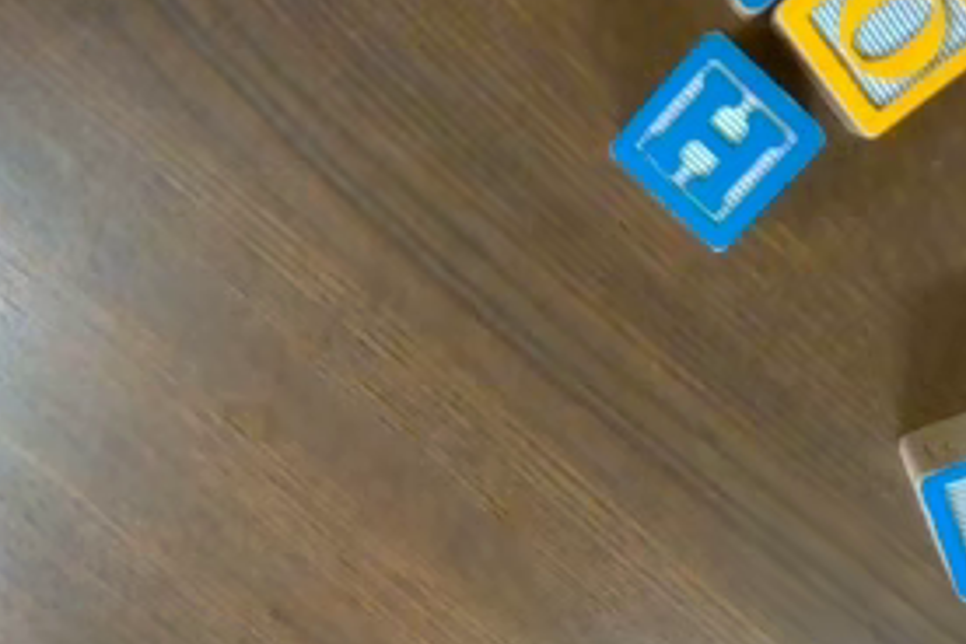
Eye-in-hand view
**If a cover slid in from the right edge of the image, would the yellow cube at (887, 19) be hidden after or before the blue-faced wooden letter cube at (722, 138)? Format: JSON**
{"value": "before"}

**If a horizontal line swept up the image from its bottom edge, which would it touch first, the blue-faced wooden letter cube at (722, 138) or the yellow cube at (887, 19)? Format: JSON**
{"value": "the blue-faced wooden letter cube"}

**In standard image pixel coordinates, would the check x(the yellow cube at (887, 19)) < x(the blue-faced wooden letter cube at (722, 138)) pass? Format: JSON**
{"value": "no"}

